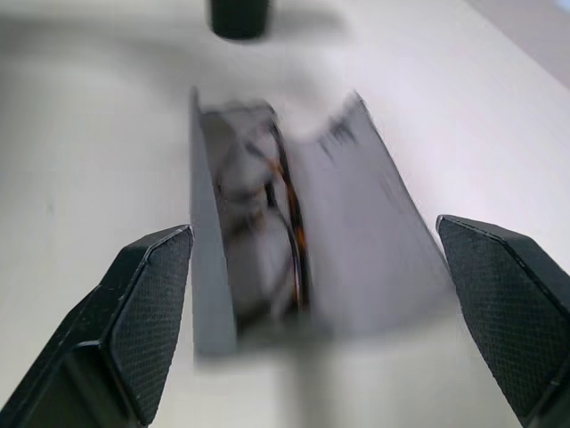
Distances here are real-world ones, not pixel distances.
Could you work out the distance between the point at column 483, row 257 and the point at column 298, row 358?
10.7 centimetres

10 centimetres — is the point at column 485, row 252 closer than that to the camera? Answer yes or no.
yes

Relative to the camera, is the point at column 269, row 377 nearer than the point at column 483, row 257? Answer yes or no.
no

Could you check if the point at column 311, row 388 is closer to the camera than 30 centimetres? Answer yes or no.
yes

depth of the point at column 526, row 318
6.6 centimetres

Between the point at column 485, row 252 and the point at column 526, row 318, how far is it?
1.8 centimetres

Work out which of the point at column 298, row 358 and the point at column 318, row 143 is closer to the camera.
the point at column 298, row 358

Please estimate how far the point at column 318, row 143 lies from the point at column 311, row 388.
16.6 centimetres

